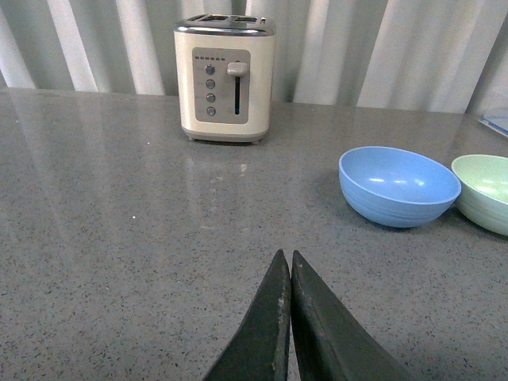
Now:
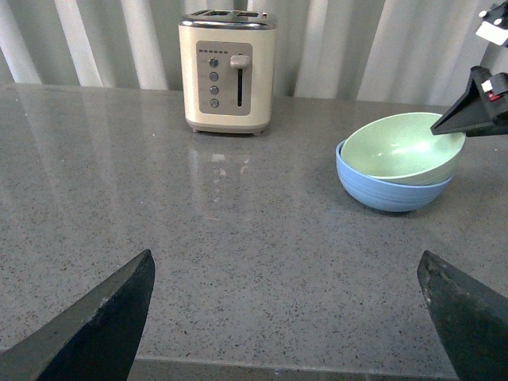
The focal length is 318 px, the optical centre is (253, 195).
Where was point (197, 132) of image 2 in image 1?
[193, 140]
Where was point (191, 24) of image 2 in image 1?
[187, 30]
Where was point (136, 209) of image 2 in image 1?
[128, 224]
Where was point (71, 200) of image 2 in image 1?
[60, 214]
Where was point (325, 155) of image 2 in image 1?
[325, 165]
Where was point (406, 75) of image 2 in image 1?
[408, 80]
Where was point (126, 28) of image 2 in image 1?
[122, 31]
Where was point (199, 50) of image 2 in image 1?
[195, 57]
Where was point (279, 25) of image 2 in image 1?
[278, 30]
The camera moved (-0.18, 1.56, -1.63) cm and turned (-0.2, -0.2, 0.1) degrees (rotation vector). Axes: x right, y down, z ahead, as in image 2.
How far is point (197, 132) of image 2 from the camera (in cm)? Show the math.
Match in image 1: (193, 140)
Lens distortion: small
With the camera's turn undone = (193, 140) rotated by (0.2, 0.2, -0.1) degrees = (194, 139)
Shift in y = 139 - 132 = 7 px, too small to triangulate
Estimated depth ~ 57.1 cm
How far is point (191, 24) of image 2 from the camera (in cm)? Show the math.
Match in image 1: (187, 30)
Lens distortion: small
With the camera's turn undone = (187, 30) rotated by (0.2, 0.2, -0.1) degrees = (188, 29)
Shift in y = 29 - 24 = 5 px, too small to triangulate
Estimated depth ~ 46.0 cm
